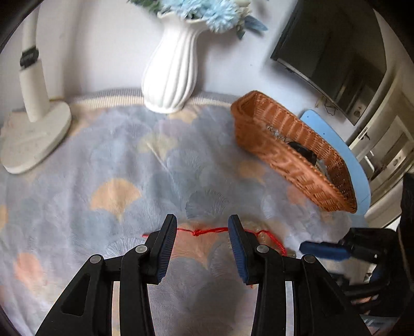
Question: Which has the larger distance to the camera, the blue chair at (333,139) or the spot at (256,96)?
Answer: the blue chair at (333,139)

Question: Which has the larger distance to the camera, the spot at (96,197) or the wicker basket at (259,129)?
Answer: the wicker basket at (259,129)

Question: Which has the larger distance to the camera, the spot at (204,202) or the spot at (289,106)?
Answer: the spot at (289,106)

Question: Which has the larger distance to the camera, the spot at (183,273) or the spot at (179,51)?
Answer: the spot at (179,51)

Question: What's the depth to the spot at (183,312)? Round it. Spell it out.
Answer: ten centimetres

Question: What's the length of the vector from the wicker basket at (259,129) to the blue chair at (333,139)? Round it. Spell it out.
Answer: forty-five centimetres

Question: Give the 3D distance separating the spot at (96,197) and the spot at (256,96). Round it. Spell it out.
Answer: thirty-five centimetres

